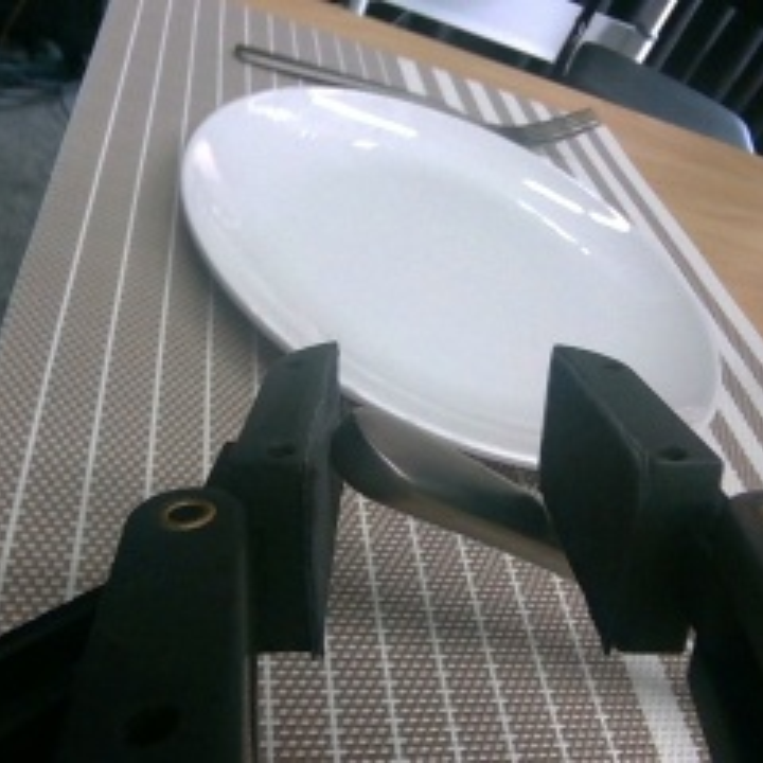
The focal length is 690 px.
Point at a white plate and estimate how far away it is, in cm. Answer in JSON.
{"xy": [402, 240], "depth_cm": 26.1}
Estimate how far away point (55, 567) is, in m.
0.136
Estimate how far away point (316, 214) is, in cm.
25.2
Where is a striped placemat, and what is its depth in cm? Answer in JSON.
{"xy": [462, 675], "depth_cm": 15.1}
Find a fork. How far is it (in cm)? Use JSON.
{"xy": [542, 128], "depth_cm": 38.5}
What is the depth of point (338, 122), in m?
0.287
